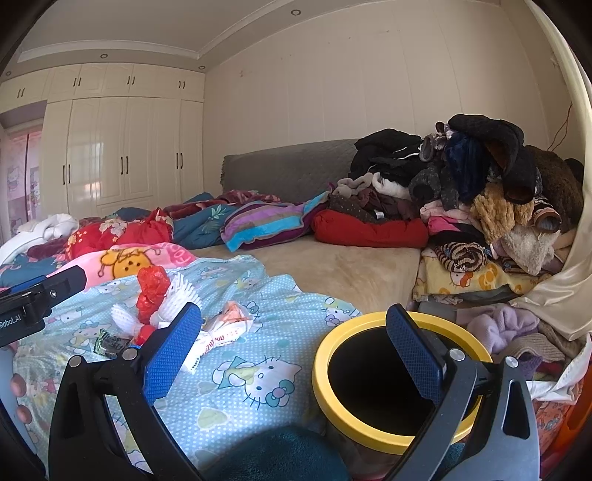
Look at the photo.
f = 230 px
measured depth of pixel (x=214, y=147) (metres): 2.75
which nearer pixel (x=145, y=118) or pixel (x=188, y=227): pixel (x=188, y=227)
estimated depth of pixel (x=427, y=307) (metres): 0.75
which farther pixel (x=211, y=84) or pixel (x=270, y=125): pixel (x=211, y=84)
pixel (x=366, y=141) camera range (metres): 1.15
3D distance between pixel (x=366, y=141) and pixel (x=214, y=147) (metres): 2.30
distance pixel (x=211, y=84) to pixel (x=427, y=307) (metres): 3.58
